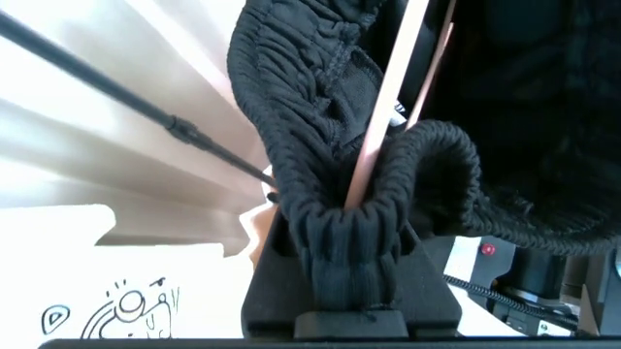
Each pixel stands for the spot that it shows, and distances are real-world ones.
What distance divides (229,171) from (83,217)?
47.5cm

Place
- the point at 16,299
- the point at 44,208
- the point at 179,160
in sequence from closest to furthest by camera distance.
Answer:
the point at 16,299 < the point at 44,208 < the point at 179,160

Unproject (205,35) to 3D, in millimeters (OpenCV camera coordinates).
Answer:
(-241, -332, 736)

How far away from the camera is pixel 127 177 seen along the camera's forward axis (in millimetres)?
679

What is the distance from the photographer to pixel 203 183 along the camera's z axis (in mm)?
876

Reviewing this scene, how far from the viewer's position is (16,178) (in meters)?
0.50

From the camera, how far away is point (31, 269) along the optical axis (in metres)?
0.42

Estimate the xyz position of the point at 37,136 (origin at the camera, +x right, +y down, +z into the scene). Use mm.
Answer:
(-427, -62, 489)

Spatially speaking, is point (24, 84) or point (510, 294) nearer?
point (24, 84)

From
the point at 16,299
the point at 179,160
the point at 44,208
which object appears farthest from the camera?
the point at 179,160

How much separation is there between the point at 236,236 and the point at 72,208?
2.120 feet

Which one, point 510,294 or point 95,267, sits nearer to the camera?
point 95,267

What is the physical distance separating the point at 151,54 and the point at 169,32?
66 mm

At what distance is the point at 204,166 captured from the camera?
0.85 m

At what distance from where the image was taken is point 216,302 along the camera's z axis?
71.8 cm

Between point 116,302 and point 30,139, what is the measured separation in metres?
0.29

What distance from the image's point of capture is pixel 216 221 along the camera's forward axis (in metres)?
1.02

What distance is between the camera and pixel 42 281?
41.2 cm

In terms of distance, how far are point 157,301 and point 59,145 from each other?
0.32 metres

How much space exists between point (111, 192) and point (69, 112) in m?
0.22

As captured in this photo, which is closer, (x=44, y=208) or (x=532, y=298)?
(x=44, y=208)

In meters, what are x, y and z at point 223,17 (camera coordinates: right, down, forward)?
(-0.207, -0.391, 0.771)

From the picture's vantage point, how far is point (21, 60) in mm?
442
